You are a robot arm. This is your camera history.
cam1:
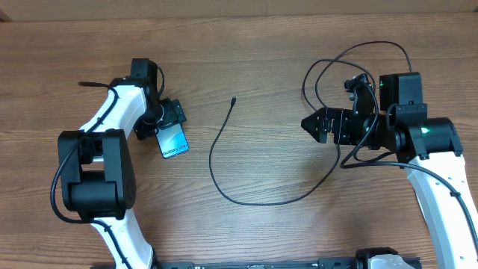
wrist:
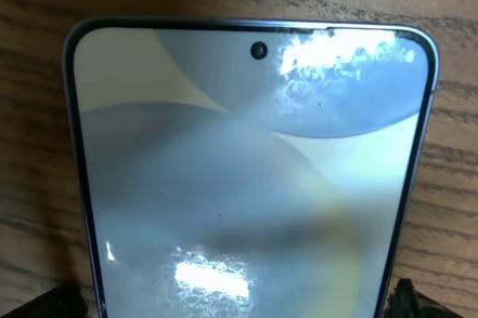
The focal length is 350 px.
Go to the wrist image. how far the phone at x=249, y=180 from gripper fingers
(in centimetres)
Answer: about 3.7 cm
